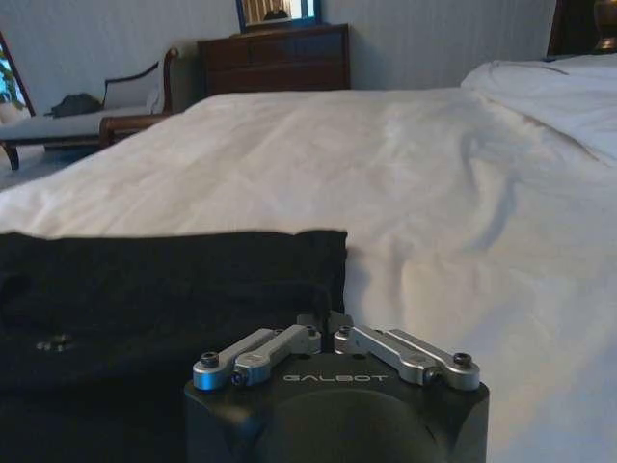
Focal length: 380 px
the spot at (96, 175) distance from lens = 0.752 m
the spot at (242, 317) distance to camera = 0.308 m
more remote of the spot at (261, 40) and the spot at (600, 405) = the spot at (261, 40)
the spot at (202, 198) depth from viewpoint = 0.594 m
